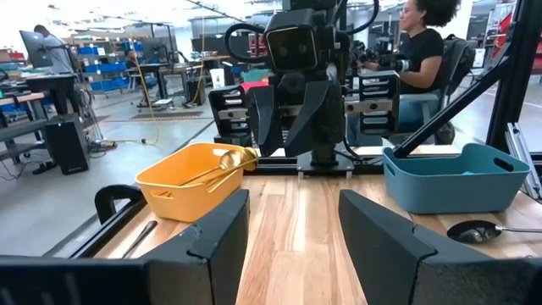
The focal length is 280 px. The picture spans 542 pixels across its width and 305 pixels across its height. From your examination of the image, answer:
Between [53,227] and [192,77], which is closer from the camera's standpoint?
[53,227]

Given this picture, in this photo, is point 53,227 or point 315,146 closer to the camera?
point 315,146

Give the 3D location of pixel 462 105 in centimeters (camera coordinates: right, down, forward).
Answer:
(38.3, -9.9, 54.7)

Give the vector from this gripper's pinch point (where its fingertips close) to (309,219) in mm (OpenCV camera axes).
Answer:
(53, 93, 362)

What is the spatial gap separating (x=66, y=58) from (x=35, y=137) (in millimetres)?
1116

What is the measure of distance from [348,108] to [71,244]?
2.182m

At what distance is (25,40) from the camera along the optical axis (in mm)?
3230

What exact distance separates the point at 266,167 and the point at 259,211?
6.64 inches

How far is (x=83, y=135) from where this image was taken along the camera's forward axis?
10.112 feet

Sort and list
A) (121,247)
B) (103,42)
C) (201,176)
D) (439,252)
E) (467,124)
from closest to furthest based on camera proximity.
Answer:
(439,252) → (121,247) → (201,176) → (467,124) → (103,42)

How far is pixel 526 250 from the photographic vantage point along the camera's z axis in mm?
371

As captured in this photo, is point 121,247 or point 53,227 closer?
point 121,247

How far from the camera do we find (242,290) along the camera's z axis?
34.0 centimetres

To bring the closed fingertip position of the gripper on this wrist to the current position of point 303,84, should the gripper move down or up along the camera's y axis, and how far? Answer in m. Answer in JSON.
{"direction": "up", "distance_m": 0.085}

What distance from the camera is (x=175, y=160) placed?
23.24 inches

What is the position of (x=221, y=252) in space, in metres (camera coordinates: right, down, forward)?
(-0.012, 0.023, 0.065)

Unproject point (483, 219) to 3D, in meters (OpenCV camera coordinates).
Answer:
(0.341, 0.104, 0.440)

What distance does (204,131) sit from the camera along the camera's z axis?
13.046 feet

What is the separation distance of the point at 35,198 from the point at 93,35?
3.520 meters

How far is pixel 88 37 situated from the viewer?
471.6cm

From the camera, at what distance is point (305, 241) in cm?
42.2

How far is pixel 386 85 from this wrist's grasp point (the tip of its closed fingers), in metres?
0.181

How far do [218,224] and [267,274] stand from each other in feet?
1.058

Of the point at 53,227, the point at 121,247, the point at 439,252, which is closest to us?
the point at 439,252

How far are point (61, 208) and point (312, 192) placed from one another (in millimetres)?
2530

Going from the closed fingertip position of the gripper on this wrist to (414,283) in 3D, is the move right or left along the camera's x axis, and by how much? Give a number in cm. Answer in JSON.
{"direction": "right", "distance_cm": 2.2}

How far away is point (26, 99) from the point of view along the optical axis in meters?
2.970
